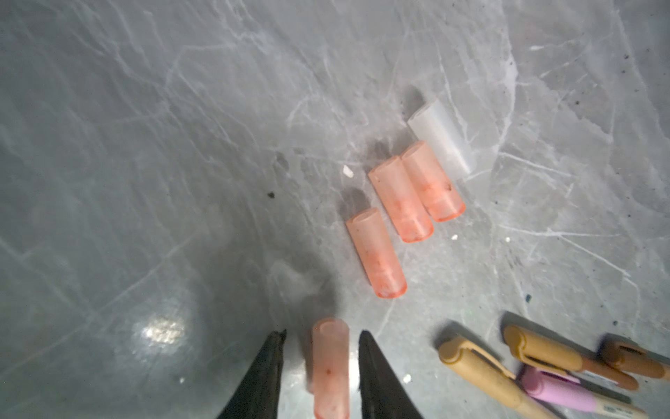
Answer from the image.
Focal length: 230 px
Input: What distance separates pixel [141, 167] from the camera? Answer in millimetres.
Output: 85 mm
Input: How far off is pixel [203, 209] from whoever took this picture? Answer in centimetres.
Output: 9.1 cm
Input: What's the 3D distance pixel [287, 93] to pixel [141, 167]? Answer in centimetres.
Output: 6.1 cm
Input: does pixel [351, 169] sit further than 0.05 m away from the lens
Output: yep
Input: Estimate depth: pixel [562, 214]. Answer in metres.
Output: 0.151 m
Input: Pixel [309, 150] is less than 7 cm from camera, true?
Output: nope
